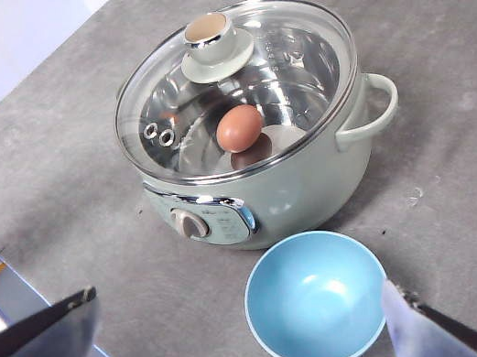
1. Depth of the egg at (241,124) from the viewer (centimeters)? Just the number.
42.9
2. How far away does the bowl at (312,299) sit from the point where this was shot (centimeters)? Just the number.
39.2
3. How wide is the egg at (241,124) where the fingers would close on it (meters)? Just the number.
0.053
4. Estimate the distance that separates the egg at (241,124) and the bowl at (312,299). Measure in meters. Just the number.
0.192
